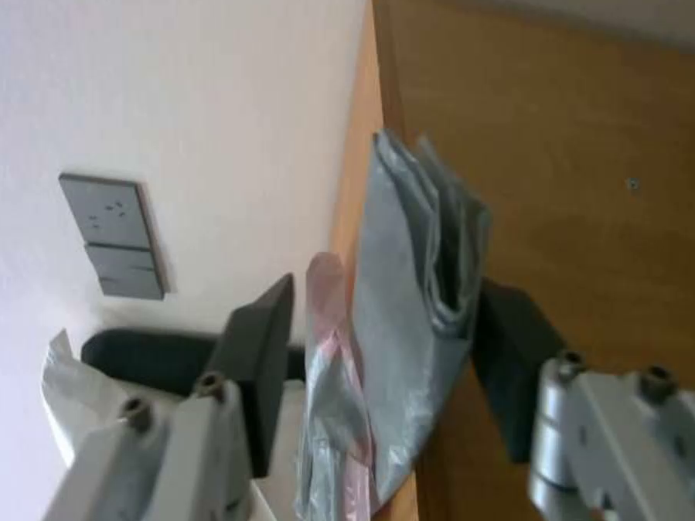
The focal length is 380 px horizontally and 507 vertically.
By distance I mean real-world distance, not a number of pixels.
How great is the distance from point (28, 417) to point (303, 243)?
75.4cm

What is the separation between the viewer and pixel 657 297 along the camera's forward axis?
0.586 ft

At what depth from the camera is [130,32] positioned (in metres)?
0.331

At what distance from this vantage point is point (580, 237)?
0.188 metres

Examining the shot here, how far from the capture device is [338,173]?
42.9cm

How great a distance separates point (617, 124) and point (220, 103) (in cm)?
33.9

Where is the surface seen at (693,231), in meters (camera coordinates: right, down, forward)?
(0.195, -0.012, 0.210)

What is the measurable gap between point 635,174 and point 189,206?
1.431 feet

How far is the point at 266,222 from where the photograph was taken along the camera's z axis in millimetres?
474

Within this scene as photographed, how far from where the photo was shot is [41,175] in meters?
0.423

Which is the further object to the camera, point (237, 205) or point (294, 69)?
point (237, 205)

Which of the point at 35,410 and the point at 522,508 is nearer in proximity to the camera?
the point at 522,508

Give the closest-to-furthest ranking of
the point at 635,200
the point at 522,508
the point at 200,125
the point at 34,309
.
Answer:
the point at 522,508, the point at 635,200, the point at 200,125, the point at 34,309

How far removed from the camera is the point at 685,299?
18.1cm

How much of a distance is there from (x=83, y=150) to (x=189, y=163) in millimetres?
114

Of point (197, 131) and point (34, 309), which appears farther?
point (34, 309)

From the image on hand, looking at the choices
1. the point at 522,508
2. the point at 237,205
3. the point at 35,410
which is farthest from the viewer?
the point at 35,410

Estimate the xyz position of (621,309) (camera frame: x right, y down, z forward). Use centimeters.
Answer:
(12.5, 1.7, 17.0)

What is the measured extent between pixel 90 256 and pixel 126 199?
113mm

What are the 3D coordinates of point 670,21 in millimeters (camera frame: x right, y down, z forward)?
(289, -160, 332)

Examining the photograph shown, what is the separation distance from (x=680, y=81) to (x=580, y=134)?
0.511ft

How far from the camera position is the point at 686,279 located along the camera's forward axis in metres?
0.189

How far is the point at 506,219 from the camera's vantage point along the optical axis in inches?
7.24
